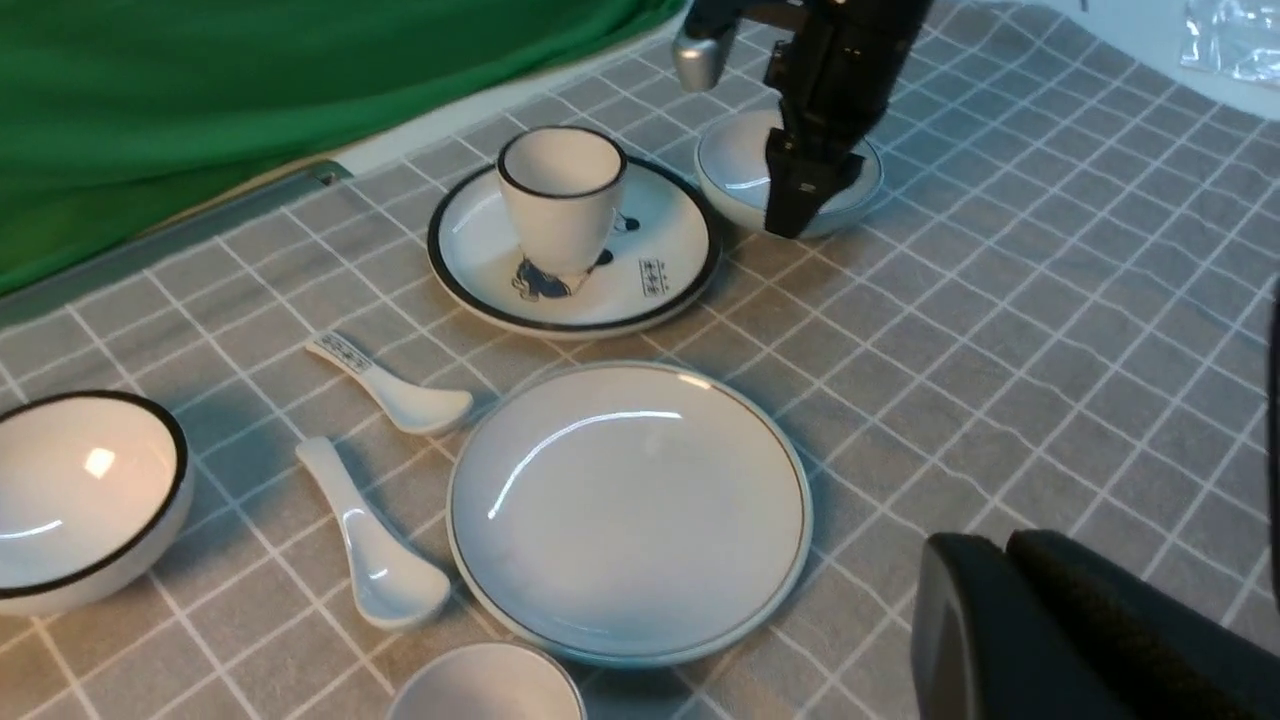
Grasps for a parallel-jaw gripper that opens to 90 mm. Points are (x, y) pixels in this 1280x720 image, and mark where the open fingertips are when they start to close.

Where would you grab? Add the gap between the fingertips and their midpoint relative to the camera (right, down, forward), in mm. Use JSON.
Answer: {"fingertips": [[488, 201], [636, 200]], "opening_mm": 90, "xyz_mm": [-49, -104, 554]}

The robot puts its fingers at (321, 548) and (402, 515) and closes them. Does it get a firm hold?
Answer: Yes

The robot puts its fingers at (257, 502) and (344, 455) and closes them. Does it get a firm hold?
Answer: No

